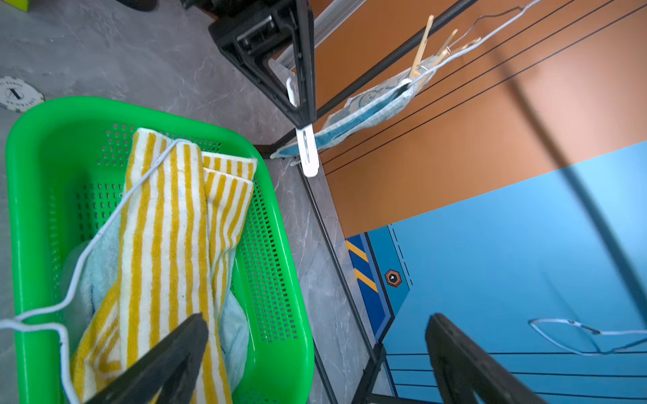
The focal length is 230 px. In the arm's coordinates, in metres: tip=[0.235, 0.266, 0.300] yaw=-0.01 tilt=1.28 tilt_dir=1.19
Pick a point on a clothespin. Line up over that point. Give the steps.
Clothespin: at (412, 76)
Where the gripper would land: (142, 350)
Offset right in the image ~ 0.094 m
Offset up in the image ~ 0.256 m
Image right, in the arm's axes = (cos(yaw), sin(yaw)) = (cos(-0.01), sin(-0.01)) = (1.000, -0.010)
Image up, in the arm's axes = (-sin(yaw), cos(yaw)) = (0.010, 1.000)
Move = offset right * image right + offset up * image up = 0.094 * (1.000, -0.010) + 0.256 * (0.010, 1.000) = (0.097, 0.255) m
Goal = tip + move = (0.235, 0.266) + (0.097, 0.255) = (0.332, 0.521) m
Distance to move = sqrt(0.097**2 + 0.255**2) = 0.273 m
Lined up before moving (within 0.02 m)? 0.273 >= 0.02, so no
